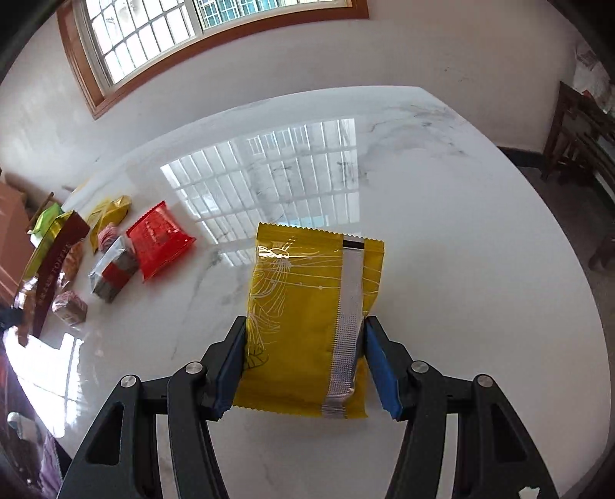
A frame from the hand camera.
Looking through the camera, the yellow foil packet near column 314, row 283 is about 10.7cm away.
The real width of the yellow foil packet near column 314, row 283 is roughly 5.2cm.
